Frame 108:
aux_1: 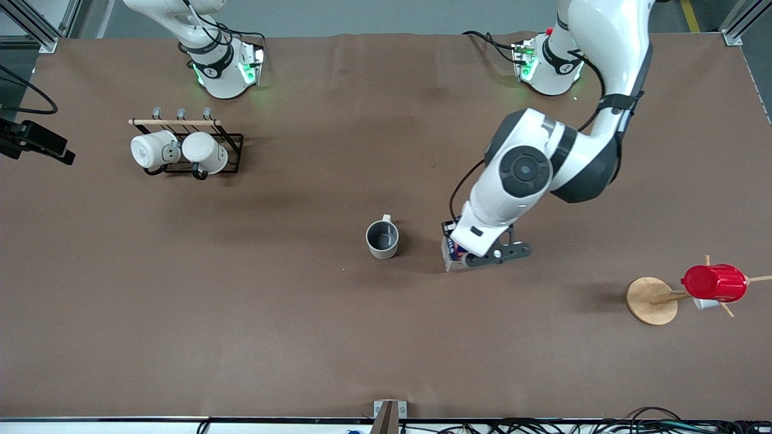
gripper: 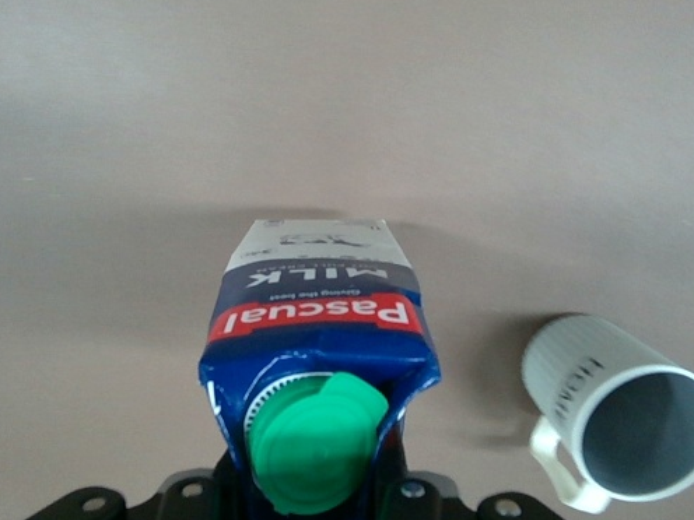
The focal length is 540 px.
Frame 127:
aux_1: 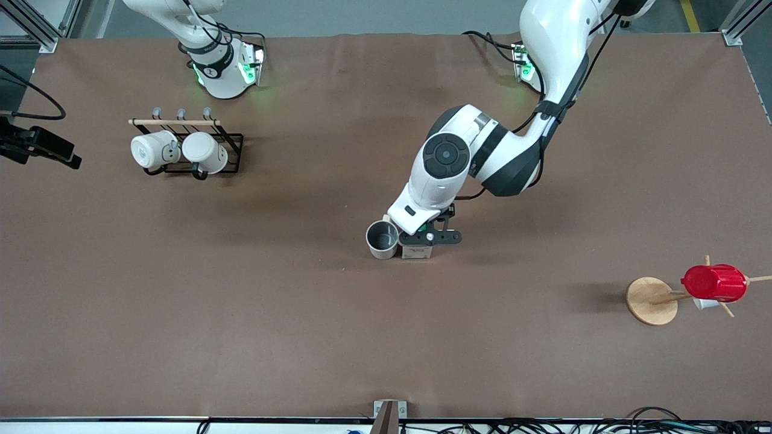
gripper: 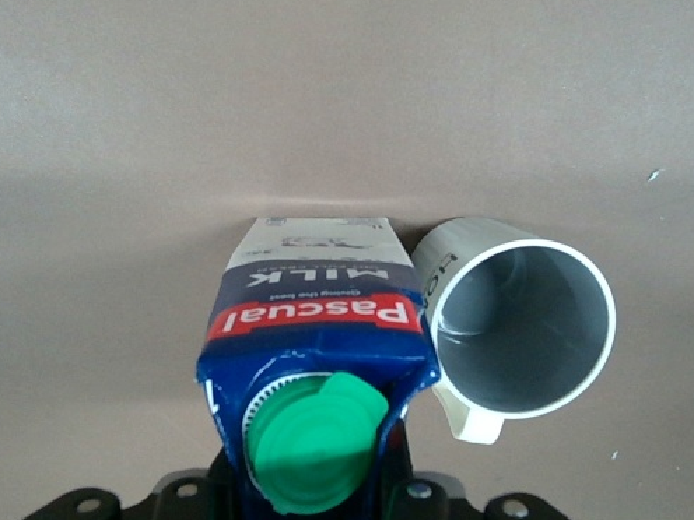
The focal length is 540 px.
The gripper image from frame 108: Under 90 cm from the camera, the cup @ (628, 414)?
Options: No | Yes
Yes
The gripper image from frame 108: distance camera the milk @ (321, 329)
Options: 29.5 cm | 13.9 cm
13.9 cm
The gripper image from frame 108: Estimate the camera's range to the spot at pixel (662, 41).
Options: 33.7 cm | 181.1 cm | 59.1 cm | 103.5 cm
33.7 cm
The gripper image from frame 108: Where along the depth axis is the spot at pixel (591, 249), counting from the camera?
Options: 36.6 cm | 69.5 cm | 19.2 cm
36.6 cm
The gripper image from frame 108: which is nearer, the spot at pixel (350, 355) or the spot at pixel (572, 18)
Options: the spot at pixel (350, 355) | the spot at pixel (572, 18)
the spot at pixel (350, 355)
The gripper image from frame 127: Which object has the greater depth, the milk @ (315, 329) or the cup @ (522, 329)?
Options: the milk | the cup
the cup
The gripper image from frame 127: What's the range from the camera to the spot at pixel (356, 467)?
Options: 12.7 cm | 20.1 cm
12.7 cm
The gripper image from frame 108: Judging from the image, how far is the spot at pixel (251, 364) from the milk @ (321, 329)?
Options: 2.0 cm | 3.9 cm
2.0 cm
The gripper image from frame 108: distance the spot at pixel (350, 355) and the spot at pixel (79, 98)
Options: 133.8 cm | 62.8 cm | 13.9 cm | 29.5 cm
29.5 cm
